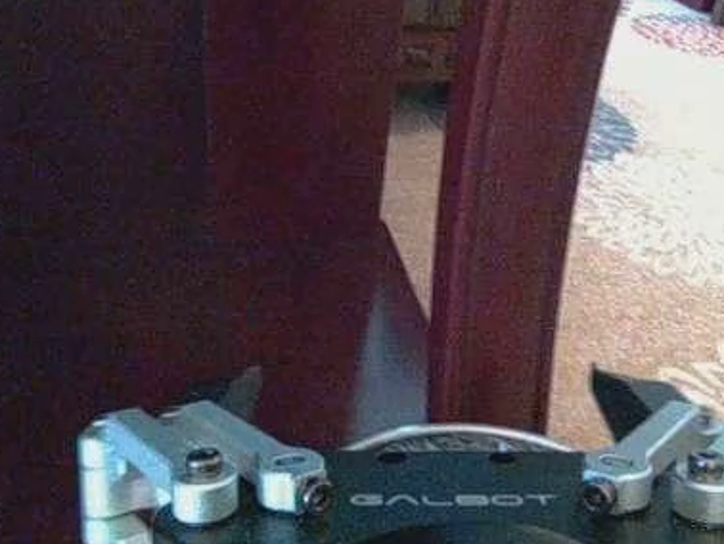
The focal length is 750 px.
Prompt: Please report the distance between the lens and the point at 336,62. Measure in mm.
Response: The camera is 688 mm from the point at 336,62.

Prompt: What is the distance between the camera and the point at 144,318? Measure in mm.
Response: Around 690 mm.

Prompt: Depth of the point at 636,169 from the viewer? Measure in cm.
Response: About 113.6 cm.

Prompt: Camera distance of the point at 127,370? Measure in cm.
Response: 64.5 cm.

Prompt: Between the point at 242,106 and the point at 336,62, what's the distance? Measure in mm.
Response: It's about 97 mm.

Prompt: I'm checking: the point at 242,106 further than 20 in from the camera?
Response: Yep

